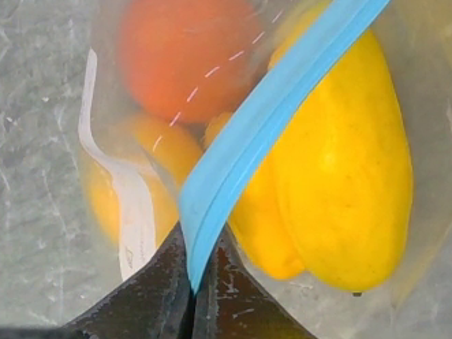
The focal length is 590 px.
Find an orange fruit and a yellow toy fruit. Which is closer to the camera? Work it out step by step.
Orange fruit: at (189, 29), depth ≈ 33.2 cm
Yellow toy fruit: at (276, 248), depth ≈ 29.0 cm
Depths: 29.0 < 33.2
Closer: yellow toy fruit
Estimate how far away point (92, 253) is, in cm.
36.5
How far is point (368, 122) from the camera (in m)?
0.226
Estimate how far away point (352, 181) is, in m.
0.223
